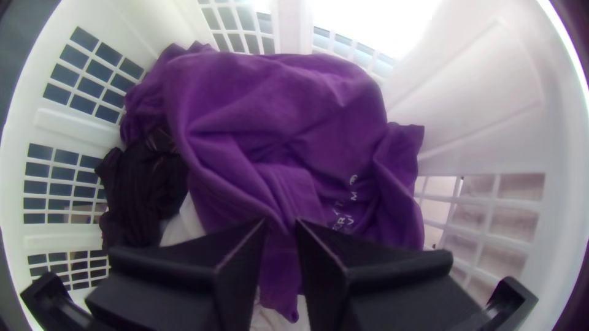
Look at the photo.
How far back from the lens is point <368, 108> (centimetres)?
14.9

Which one is closer up, point <139, 32> or point <197, 300>?
point <197, 300>

From the camera, how far is point <359, 21> (centimetres)?
12.2

Judging from the image, how far is point <368, 108> from point <359, 21> (centimetres)?
7.1

Check which of point <202, 175> and point <424, 94> is farther from the camera.
point <424, 94>

Are the camera and point <410, 98> separated by more than 6.8 cm? Reply YES or NO.
YES.

